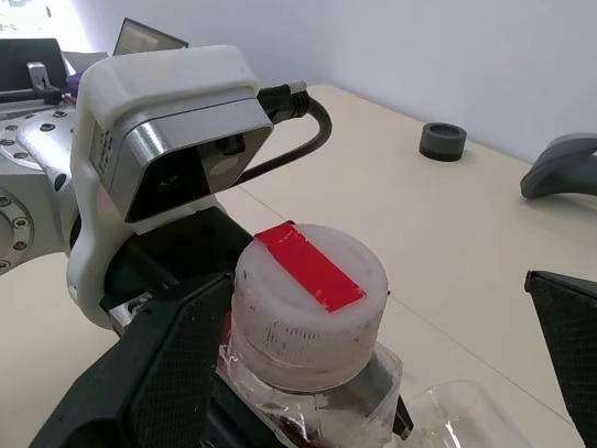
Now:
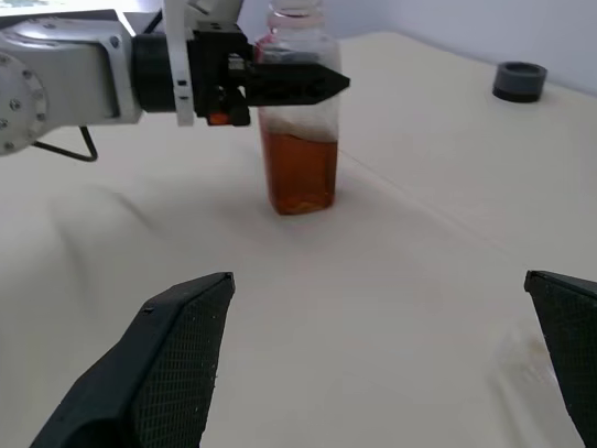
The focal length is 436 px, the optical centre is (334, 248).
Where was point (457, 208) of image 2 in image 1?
[383, 267]
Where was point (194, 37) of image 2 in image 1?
moved
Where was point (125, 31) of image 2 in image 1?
moved
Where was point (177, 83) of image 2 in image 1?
moved
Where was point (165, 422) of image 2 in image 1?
on the gripper
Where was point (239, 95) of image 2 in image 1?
moved
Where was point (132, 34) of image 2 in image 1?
moved
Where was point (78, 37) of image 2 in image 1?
moved
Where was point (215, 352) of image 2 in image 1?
on the gripper
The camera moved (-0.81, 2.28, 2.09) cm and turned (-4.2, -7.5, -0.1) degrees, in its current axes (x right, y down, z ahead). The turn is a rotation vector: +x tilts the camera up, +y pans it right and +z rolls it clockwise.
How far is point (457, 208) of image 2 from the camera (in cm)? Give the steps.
In image 1: (383, 267)
Lens distortion: small
With the camera's turn undone = (383, 267) rotated by (4.2, 7.5, 0.1) degrees = (442, 235)
Disparity in y = 235 - 208 = 27 px
Pixels from centre = 235 - 248 = -13 px
Depth = (focal length * move down - pixels from centre * move ahead) / disparity = (436 * 2.28 - (-13) * 2.09) / 27 = (994.08 - (-27.17)) / 27 = 1021.25 / 27 = 37.8 cm
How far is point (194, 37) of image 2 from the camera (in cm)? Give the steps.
In image 1: it moved, so can't triangulate
Depth by eye ~ 26.4 cm
